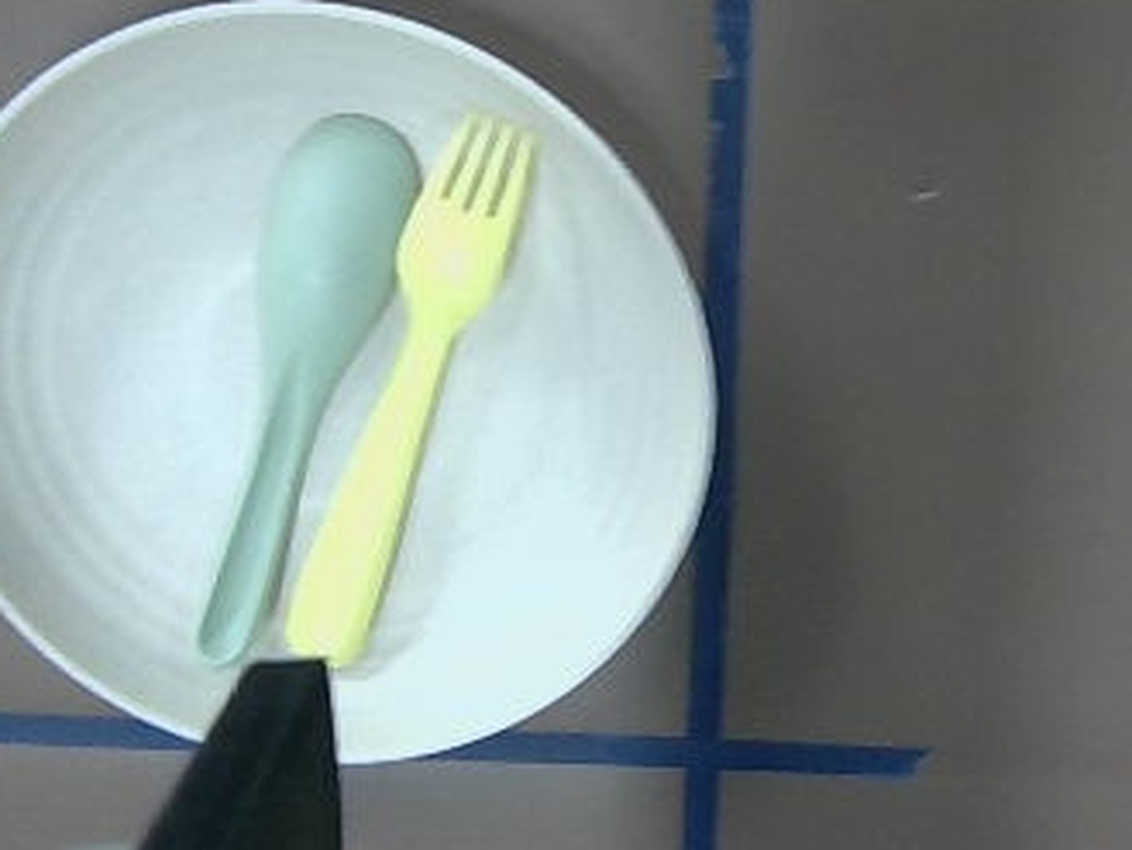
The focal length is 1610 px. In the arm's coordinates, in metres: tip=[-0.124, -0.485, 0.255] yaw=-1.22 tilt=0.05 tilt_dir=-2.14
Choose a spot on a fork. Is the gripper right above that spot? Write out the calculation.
Fork: at (452, 252)
Where the gripper would land: (732, 199)
Offset right in the image ~ -0.071 m
Offset up in the image ~ -0.009 m
Image right, in the arm's axes = (cos(yaw), sin(yaw)) = (cos(-1.22), sin(-1.22)) = (0.344, -0.939)
Image up, in the arm's axes = (-sin(yaw), cos(yaw)) = (0.939, 0.344)
Move = offset right * image right + offset up * image up = -0.071 * (0.344, -0.939) + (-0.009) * (0.939, 0.344) = (-0.033, 0.064) m
Target = tip + move = (-0.124, -0.485) + (-0.033, 0.064) = (-0.157, -0.421) m
Distance to move = sqrt((-0.033)**2 + 0.064**2) = 0.072 m
Lined up (within 0.02 m)? 0.072 >= 0.02, so no
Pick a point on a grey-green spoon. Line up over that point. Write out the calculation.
Grey-green spoon: at (345, 184)
Where the gripper would land: (732, 199)
Offset right in the image ~ -0.097 m
Offset up in the image ~ 0.009 m
Image right, in the arm's axes = (cos(yaw), sin(yaw)) = (cos(-1.22), sin(-1.22)) = (0.344, -0.939)
Image up, in the arm's axes = (-sin(yaw), cos(yaw)) = (0.939, 0.344)
Move = offset right * image right + offset up * image up = -0.097 * (0.344, -0.939) + 0.009 * (0.939, 0.344) = (-0.025, 0.094) m
Target = tip + move = (-0.124, -0.485) + (-0.025, 0.094) = (-0.149, -0.391) m
Distance to move = sqrt((-0.025)**2 + 0.094**2) = 0.097 m
Already lined up (within 0.02 m)? 0.097 >= 0.02, so no
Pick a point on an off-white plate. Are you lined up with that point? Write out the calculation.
Off-white plate: at (77, 356)
Where the gripper would land: (732, 199)
Offset right in the image ~ -0.173 m
Offset up in the image ~ -0.038 m
Image right, in the arm's axes = (cos(yaw), sin(yaw)) = (cos(-1.22), sin(-1.22)) = (0.344, -0.939)
Image up, in the arm's axes = (-sin(yaw), cos(yaw)) = (0.939, 0.344)
Move = offset right * image right + offset up * image up = -0.173 * (0.344, -0.939) + (-0.038) * (0.939, 0.344) = (-0.095, 0.149) m
Target = tip + move = (-0.124, -0.485) + (-0.095, 0.149) = (-0.219, -0.336) m
Distance to move = sqrt((-0.095)**2 + 0.149**2) = 0.177 m
Lined up (within 0.02 m)? 0.177 >= 0.02, so no
